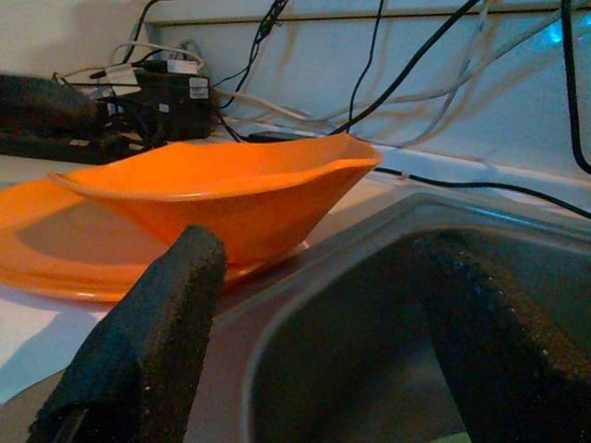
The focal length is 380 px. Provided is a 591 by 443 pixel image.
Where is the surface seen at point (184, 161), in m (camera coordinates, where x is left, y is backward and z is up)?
(0.092, -0.317, 0.046)

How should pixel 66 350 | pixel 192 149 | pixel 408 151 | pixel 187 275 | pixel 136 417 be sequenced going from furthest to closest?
pixel 408 151
pixel 192 149
pixel 66 350
pixel 187 275
pixel 136 417

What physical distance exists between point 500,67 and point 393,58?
0.413 ft

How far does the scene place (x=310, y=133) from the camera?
590 millimetres

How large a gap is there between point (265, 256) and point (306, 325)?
1.97 inches

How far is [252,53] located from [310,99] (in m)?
0.138

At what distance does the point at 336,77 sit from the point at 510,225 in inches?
12.29

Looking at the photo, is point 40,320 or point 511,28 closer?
point 40,320

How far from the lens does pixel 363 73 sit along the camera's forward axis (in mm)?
506

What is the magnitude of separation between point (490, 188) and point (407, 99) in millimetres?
150

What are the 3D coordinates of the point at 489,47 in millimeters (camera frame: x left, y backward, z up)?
(-218, -405, 186)

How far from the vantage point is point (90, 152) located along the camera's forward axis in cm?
49.0

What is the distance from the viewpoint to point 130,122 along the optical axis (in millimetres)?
568

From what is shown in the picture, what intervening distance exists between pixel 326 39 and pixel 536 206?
1.162 ft

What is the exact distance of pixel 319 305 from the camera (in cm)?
24.5

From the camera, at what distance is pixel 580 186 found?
39.4 centimetres

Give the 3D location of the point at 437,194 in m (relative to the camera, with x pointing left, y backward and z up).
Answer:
(-0.175, -0.447, 0.027)

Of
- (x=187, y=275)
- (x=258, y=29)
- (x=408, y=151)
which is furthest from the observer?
(x=258, y=29)

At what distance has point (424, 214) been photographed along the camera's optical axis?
15.22 inches

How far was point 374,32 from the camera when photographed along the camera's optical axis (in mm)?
480

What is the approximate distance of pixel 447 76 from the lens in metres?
0.446

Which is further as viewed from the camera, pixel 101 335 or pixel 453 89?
pixel 453 89

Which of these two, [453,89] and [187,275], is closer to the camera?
[187,275]
